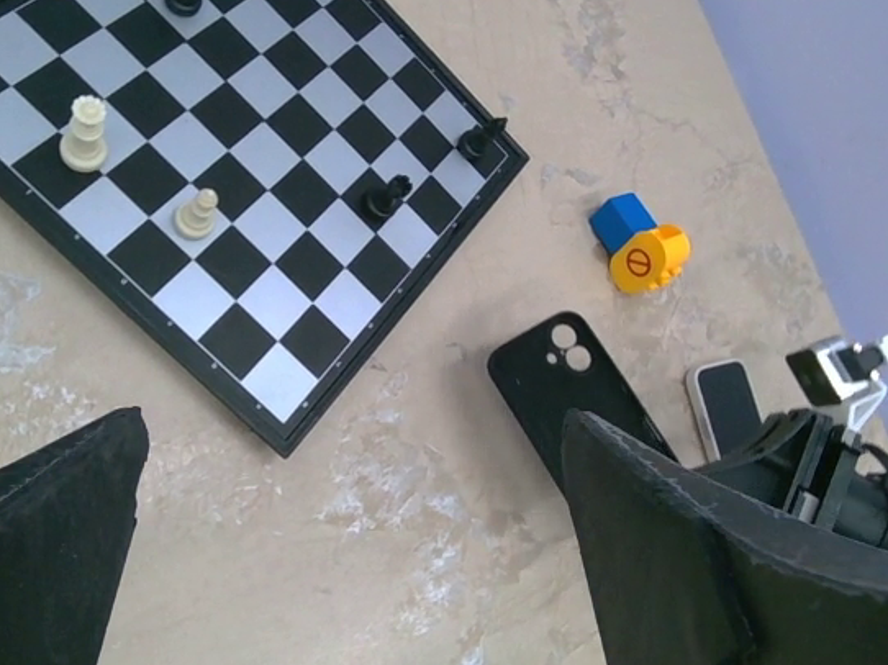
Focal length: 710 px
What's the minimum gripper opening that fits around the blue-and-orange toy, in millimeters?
approximately 58 millimetres
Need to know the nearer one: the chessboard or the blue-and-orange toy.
the chessboard
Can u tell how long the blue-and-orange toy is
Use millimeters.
approximately 84 millimetres
